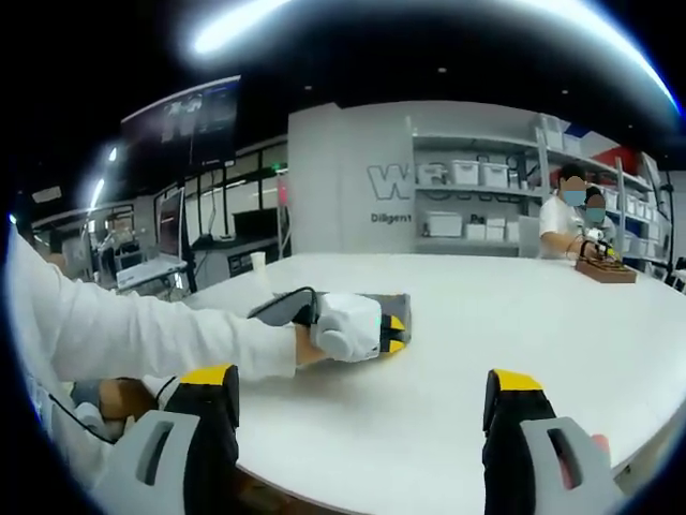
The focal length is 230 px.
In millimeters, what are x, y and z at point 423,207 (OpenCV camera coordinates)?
(866, -753, 2693)

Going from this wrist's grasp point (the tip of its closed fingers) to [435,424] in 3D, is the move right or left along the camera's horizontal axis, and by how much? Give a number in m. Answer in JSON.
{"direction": "right", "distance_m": 0.083}

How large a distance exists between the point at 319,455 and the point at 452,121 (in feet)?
10.727

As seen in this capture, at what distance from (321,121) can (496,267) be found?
9.429 ft

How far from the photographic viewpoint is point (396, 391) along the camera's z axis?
0.276m

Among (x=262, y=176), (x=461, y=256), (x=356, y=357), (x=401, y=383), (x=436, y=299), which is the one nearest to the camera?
(x=356, y=357)

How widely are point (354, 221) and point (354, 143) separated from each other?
3.569 feet

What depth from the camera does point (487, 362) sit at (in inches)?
11.98

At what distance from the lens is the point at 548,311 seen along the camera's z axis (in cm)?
42.3

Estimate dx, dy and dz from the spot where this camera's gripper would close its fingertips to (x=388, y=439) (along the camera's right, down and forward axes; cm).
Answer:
(2.6, 13.4, 6.8)

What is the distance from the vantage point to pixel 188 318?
0.221m

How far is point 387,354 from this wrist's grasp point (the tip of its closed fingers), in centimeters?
25.9

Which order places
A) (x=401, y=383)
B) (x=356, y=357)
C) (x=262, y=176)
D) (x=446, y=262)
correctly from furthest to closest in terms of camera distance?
(x=262, y=176) > (x=446, y=262) > (x=401, y=383) > (x=356, y=357)

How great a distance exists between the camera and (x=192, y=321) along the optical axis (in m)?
0.222

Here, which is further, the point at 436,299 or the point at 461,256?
the point at 461,256

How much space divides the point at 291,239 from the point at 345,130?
173.3 cm

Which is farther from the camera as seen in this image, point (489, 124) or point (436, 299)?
point (489, 124)

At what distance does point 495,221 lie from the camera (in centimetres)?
217.4

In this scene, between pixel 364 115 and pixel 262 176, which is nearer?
pixel 364 115

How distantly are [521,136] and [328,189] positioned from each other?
2819 mm

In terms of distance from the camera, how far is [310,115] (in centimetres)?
262.6

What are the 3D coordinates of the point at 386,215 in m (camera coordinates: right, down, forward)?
(0.405, -0.675, 2.855)

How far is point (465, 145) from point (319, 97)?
6.647 ft

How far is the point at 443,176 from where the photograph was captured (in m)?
2.090

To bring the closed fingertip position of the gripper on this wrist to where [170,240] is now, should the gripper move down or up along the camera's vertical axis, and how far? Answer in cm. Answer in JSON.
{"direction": "up", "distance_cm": 14.9}

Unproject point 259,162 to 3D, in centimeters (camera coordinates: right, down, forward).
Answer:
(-169.1, -186.7, 347.1)

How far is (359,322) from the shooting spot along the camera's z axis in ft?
0.791
